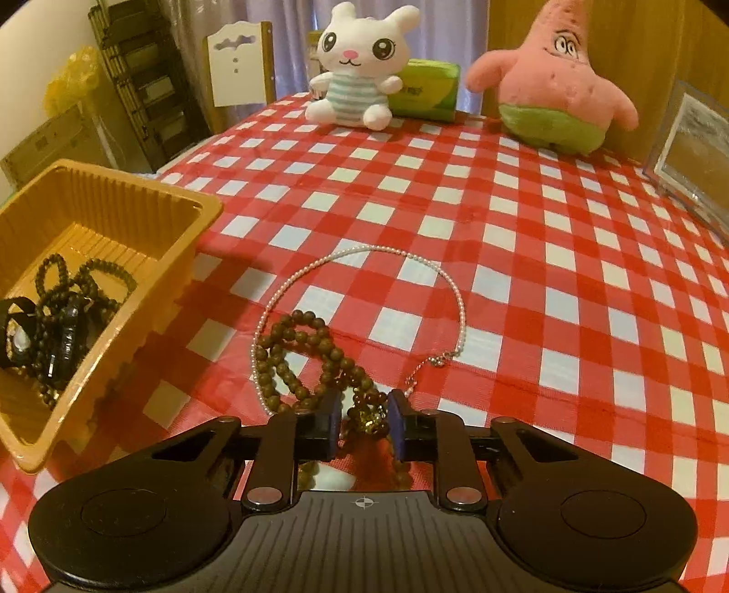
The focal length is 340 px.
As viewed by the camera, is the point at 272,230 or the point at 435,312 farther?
the point at 272,230

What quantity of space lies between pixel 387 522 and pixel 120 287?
286 millimetres

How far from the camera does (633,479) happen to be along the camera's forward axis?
4.9cm

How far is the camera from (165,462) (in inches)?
2.37

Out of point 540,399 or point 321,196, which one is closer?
point 540,399

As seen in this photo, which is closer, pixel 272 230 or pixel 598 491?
pixel 598 491

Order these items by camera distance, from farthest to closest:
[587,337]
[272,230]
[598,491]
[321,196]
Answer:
[321,196]
[272,230]
[587,337]
[598,491]

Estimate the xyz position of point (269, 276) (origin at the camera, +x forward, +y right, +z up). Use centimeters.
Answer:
(24.7, -7.0, 2.9)

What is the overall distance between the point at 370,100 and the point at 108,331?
38.7cm

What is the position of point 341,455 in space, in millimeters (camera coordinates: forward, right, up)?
(164, -12, -72)

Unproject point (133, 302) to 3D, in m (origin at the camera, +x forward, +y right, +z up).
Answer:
(0.158, -0.128, 0.007)

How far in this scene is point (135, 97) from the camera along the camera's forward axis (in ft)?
4.264

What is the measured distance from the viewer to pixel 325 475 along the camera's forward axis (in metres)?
0.157

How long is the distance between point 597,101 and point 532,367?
36.1cm

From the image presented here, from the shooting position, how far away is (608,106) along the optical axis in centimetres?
28.8

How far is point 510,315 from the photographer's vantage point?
0.212 meters

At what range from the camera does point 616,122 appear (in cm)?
31.2

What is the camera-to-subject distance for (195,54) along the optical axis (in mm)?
1374

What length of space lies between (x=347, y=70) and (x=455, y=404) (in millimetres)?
398

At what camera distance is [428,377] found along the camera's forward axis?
18.8 cm

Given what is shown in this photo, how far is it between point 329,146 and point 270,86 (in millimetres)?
1089

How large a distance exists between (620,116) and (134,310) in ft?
1.827

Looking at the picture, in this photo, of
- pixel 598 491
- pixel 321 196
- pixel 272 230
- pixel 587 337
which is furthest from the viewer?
pixel 321 196
